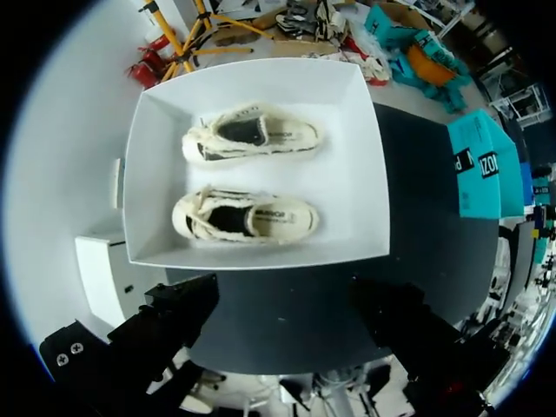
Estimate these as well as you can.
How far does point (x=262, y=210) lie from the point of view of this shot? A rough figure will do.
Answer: Maybe 32 cm.
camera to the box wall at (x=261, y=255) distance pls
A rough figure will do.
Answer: 26 cm, roughly.
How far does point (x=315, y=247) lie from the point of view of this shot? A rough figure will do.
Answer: Around 30 cm.
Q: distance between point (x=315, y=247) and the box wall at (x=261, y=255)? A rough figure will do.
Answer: Best guess: 10 cm.
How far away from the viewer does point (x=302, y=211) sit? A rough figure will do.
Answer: Point (x=302, y=211) sits about 31 cm away.
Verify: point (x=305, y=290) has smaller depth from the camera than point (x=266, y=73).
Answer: No
